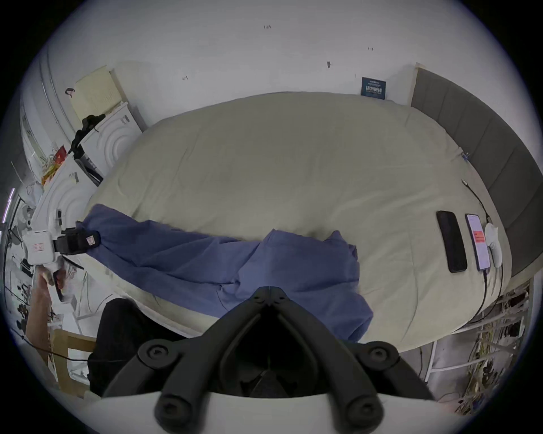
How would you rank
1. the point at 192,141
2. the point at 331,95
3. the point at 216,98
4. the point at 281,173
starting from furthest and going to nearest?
the point at 216,98
the point at 331,95
the point at 192,141
the point at 281,173

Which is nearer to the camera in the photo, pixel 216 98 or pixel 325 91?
pixel 325 91

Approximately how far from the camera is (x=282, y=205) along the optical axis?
1.045ft

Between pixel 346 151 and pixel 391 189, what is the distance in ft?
0.526

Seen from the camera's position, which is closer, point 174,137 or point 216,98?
point 174,137

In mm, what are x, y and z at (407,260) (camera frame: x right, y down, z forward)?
(248, 78, 217)

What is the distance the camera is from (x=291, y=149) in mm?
415

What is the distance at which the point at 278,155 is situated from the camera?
15.99 inches

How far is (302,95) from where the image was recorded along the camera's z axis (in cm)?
73.0

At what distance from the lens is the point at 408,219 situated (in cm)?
25.5

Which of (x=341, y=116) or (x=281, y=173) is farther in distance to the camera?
(x=341, y=116)

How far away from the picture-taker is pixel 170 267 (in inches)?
9.15

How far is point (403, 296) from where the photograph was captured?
7.36 inches

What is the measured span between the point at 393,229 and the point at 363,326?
7.71 inches

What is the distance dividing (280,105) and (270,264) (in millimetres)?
738

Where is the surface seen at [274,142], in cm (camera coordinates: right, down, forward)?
(0.8, -22.2, 44.5)

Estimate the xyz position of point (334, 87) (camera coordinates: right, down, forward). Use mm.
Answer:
(403, -837, 763)

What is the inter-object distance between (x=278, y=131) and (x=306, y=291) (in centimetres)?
48.0

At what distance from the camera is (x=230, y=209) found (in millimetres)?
333

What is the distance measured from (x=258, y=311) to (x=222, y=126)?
0.696 metres

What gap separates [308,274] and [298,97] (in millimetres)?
911

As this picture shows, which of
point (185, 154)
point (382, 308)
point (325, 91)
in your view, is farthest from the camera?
point (325, 91)

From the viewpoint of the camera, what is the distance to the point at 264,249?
219 mm
